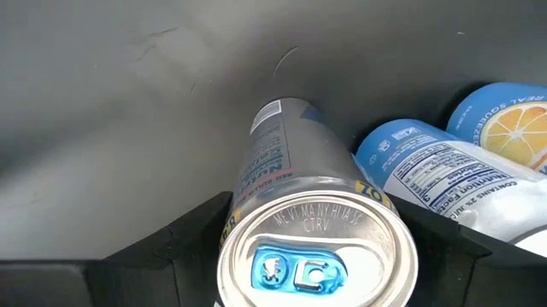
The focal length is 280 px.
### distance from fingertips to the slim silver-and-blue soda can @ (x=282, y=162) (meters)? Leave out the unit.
0.035

